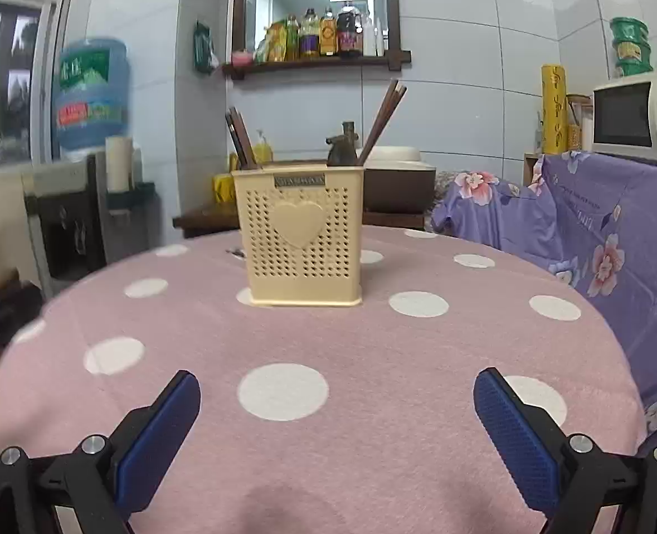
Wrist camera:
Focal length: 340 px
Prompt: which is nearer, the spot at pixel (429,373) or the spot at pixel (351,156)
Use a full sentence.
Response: Out of the spot at pixel (429,373) and the spot at pixel (351,156), closest to the camera is the spot at pixel (429,373).

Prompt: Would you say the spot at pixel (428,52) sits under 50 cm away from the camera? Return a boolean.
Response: false

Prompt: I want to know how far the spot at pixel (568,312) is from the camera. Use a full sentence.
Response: The spot at pixel (568,312) lies at roughly 33.5 cm from the camera.

